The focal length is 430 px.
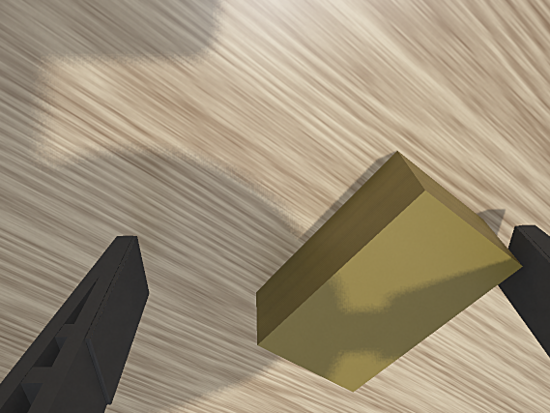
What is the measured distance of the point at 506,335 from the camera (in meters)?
0.133

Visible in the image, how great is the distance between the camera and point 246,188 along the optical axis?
101 millimetres

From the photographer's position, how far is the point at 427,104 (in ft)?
0.304

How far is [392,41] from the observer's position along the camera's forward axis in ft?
0.279

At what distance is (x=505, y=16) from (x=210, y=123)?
6.2 cm

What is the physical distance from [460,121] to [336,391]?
9.6 centimetres

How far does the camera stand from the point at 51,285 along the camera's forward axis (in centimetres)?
11.4

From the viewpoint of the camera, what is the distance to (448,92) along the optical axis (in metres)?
0.091

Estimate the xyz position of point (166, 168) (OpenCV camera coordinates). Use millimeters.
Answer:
(-25, -9, 97)

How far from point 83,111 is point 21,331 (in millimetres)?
72

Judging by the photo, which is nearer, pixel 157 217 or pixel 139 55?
pixel 139 55

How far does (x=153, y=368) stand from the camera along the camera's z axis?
13.4cm

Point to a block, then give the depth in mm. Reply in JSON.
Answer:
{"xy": [379, 277], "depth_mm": 94}

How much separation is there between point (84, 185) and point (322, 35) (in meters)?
0.062

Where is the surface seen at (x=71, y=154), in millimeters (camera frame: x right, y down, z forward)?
(-45, -12, 94)

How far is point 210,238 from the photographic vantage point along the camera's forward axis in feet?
0.355
